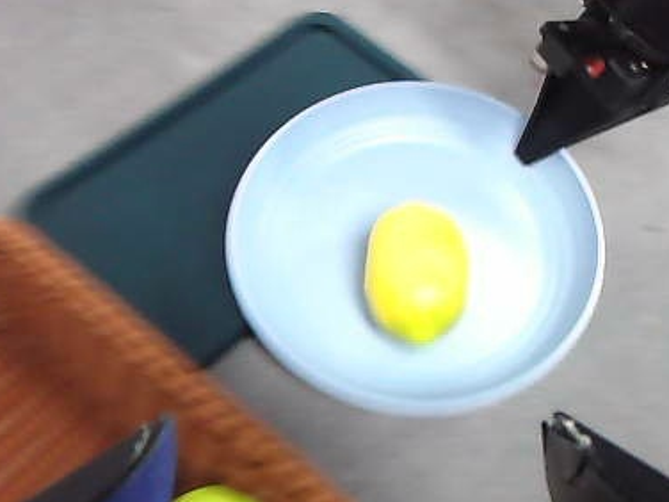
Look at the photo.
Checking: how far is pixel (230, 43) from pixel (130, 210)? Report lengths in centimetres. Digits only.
15.8
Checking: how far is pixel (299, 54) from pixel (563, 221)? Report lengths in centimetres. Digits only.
22.9
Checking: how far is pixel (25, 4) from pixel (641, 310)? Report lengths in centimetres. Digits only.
48.1
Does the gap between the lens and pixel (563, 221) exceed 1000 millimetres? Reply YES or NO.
NO
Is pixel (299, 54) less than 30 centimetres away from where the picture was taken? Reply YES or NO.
NO
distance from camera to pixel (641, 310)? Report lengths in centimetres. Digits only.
46.9
